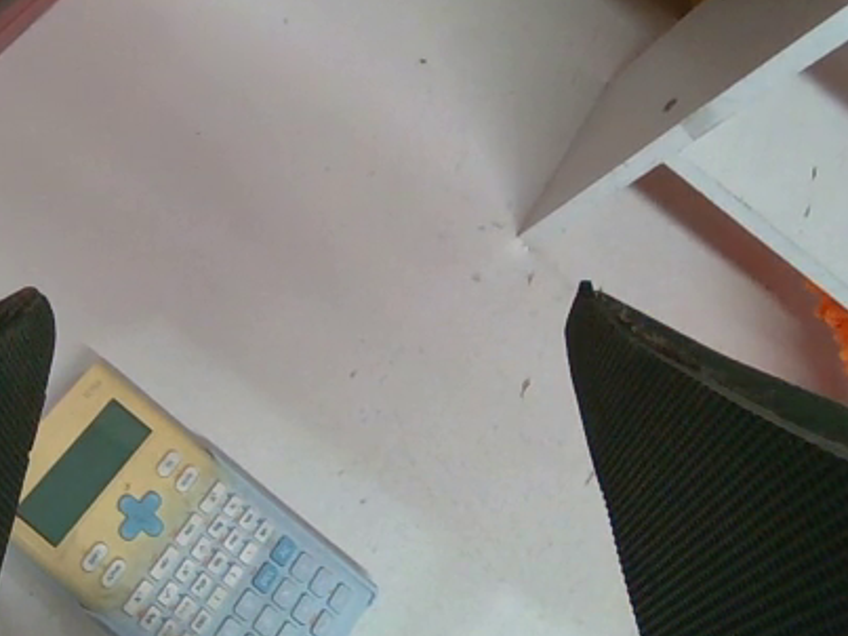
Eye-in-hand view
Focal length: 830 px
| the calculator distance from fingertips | 23.5 cm |
